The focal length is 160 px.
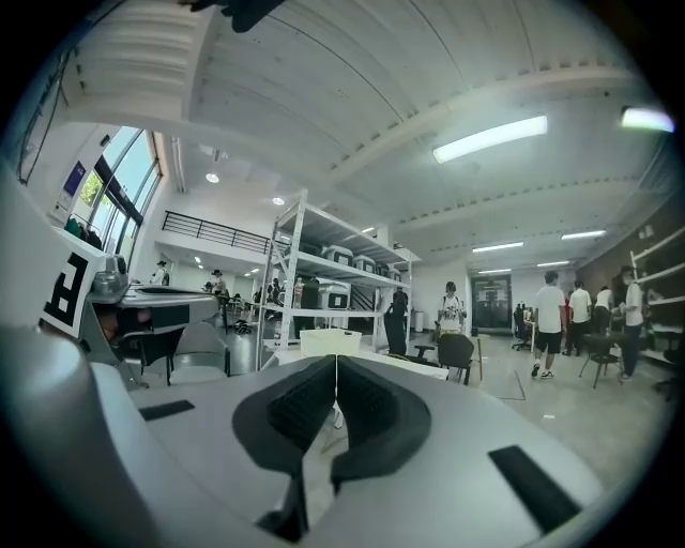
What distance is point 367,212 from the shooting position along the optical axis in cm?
270.7

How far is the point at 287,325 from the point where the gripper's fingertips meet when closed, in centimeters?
103.8

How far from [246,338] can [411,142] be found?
158.34 inches

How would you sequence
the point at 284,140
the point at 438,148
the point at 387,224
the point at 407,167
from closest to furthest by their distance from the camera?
the point at 438,148
the point at 284,140
the point at 407,167
the point at 387,224

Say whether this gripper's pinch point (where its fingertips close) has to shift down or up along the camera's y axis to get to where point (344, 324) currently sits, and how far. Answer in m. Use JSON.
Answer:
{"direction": "down", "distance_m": 1.369}

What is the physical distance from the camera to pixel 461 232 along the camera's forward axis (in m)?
3.20

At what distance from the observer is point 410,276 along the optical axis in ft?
8.18

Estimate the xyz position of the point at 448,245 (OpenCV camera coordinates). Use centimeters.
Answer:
(303.1, -85.6, 398.7)

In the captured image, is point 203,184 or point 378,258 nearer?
point 378,258

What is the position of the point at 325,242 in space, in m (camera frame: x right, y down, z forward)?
(-0.184, -0.426, 2.002)

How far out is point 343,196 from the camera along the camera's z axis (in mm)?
2295

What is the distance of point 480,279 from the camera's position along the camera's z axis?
4614mm

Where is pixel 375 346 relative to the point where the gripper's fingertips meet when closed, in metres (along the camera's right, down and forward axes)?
(0.415, 0.773, 1.690)

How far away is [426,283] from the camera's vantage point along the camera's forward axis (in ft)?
17.09

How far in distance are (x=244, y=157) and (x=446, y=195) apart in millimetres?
2945

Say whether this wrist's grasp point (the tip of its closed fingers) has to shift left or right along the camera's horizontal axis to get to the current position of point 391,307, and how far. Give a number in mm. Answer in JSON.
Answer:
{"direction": "right", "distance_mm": 611}

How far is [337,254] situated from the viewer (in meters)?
1.58

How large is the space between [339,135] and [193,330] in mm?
2387

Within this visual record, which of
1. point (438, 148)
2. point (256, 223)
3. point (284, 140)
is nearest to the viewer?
point (438, 148)

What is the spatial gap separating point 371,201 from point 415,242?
2.10 meters

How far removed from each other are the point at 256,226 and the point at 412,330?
7.13 meters

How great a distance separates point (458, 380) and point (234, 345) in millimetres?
3532

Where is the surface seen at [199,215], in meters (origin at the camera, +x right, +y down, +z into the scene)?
(-5.490, -2.366, 4.906)

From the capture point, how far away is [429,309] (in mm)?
5030

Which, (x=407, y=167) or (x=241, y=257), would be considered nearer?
(x=407, y=167)

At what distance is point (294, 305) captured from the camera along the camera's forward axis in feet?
3.84

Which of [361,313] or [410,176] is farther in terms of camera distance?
[410,176]
